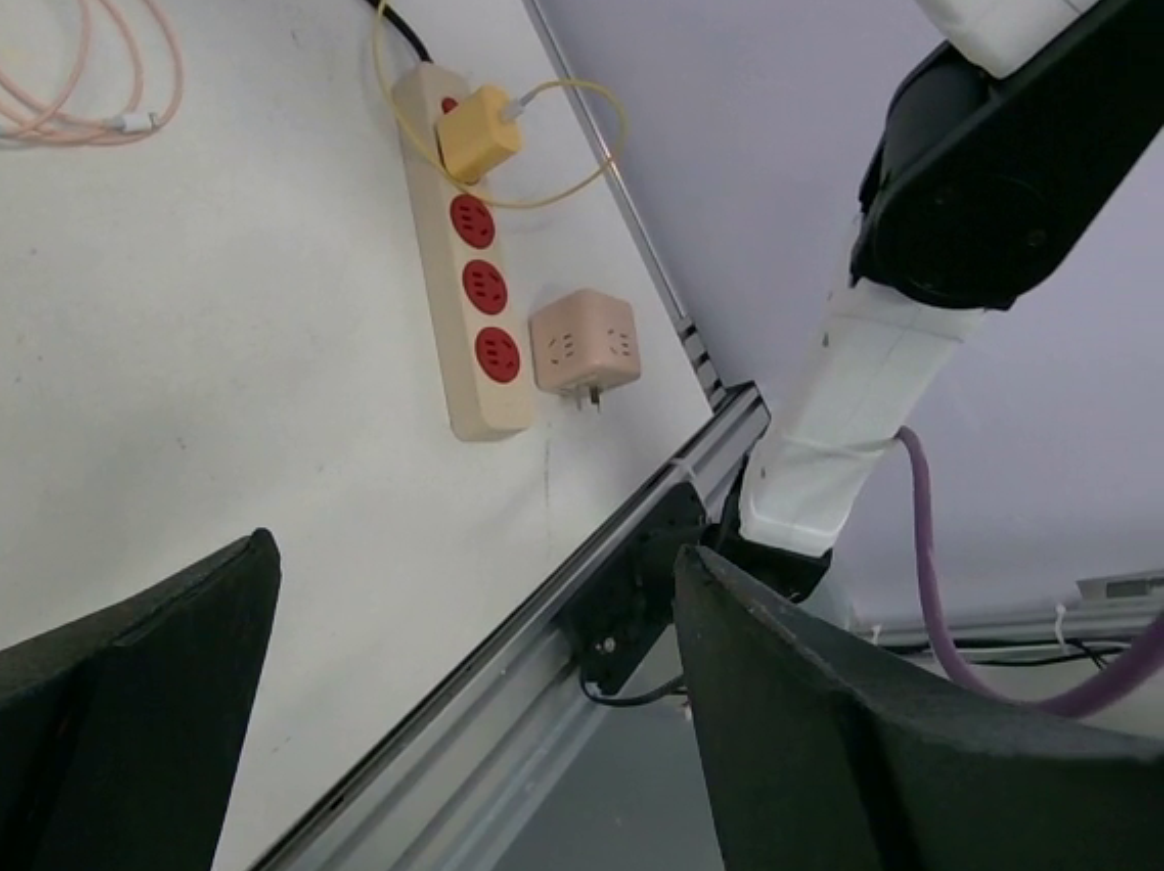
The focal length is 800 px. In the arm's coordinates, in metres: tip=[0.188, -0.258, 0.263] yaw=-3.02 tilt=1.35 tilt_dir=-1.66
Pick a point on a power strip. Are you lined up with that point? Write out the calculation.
Power strip: pixel (475, 324)
Spot straight below the gripper: (53, 671)
Error right in the picture ≈ 0.184 m
Error up in the picture ≈ 0.227 m
Picture right, in the arm's axes = (cos(yaw), sin(yaw)) = (cos(-3.02), sin(-3.02)) = (-0.993, -0.121)
Picture up, in the arm's axes = (-sin(yaw), cos(yaw)) = (0.121, -0.993)
Move = error right × picture right + error up × picture up = 0.184 × (-0.993, -0.121) + 0.227 × (0.121, -0.993) = (-0.155, -0.248) m
New position = tip + move = (0.188, -0.258) + (-0.155, -0.248) = (0.033, -0.506) m
Distance to move = √((-0.155)² + (-0.248)²) = 0.292 m
Lined up (within 0.02 m)? 0.292 ≥ 0.02, so no
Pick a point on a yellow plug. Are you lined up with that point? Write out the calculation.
Yellow plug: pixel (475, 135)
Spot straight below the gripper: (53, 671)
Error right in the picture ≈ 0.148 m
Error up in the picture ≈ 0.329 m
Picture right, in the arm's axes = (cos(yaw), sin(yaw)) = (cos(-3.02), sin(-3.02)) = (-0.993, -0.121)
Picture up, in the arm's axes = (-sin(yaw), cos(yaw)) = (0.121, -0.993)
Move = error right × picture right + error up × picture up = 0.148 × (-0.993, -0.121) + 0.329 × (0.121, -0.993) = (-0.107, -0.345) m
New position = tip + move = (0.188, -0.258) + (-0.107, -0.345) = (0.081, -0.603) m
Distance to move = √((-0.107)² + (-0.345)²) = 0.361 m
Lined up (within 0.02 m)? 0.361 ≥ 0.02, so no
